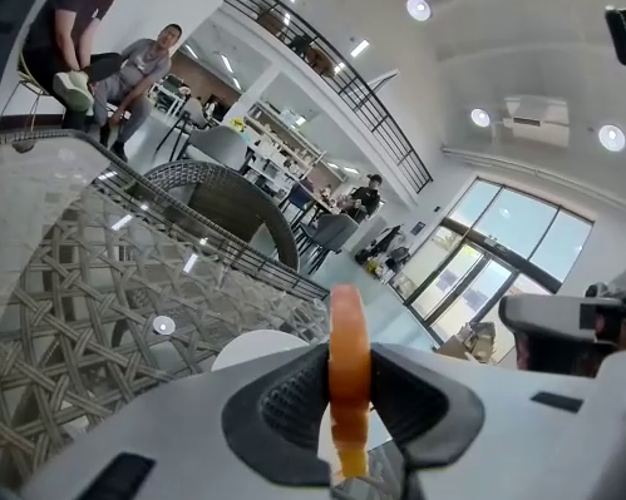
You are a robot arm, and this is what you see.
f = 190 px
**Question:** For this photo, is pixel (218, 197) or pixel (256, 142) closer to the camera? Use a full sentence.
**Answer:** Comparing pixel (218, 197) and pixel (256, 142), the smaller distance from the camera belongs to pixel (218, 197).

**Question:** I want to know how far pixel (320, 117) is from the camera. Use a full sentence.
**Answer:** The camera sees pixel (320, 117) at a depth of 4.23 metres.

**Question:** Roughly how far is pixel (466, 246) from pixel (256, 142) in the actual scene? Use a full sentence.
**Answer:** The direct distance between pixel (466, 246) and pixel (256, 142) works out to 5.65 metres.

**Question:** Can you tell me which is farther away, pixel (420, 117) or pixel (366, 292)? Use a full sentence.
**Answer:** Between pixel (420, 117) and pixel (366, 292), the object deeper in the scene is pixel (420, 117).

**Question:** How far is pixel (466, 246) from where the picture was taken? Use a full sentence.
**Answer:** Along the camera's viewing axis, pixel (466, 246) is 3.83 metres out.

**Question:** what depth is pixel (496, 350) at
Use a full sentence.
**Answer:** Pixel (496, 350) lies at roughly 2.35 metres from the camera.

